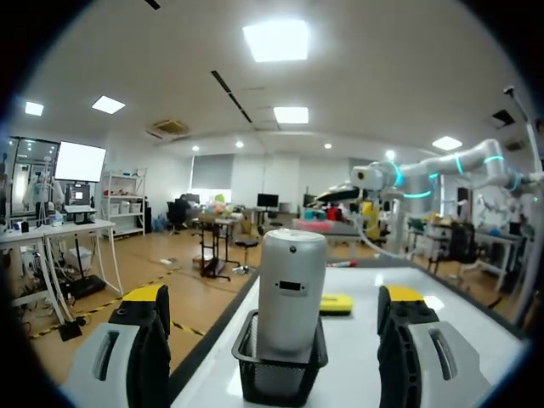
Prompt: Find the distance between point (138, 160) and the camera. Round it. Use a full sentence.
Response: Point (138, 160) has a depth from the camera of 3.6 m.

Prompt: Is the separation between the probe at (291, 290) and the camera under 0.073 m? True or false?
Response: False.

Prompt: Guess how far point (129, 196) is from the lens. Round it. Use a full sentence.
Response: Seen from the camera, point (129, 196) lies at a depth of 3.2 m.

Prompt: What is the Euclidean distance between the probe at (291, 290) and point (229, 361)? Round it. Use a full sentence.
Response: distance from the probe at (291, 290) to point (229, 361) is roughly 0.2 m

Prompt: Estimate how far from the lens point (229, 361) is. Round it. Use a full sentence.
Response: The distance between the lens and point (229, 361) is 0.2 m.

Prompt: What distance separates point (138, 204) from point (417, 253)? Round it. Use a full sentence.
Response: Going straight from point (138, 204) to point (417, 253) covers 6.6 m.

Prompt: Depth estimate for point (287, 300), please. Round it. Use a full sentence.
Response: The depth of point (287, 300) is 0.1 m.

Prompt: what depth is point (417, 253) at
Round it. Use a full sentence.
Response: Looking through the camera, point (417, 253) is about 2.9 m away.

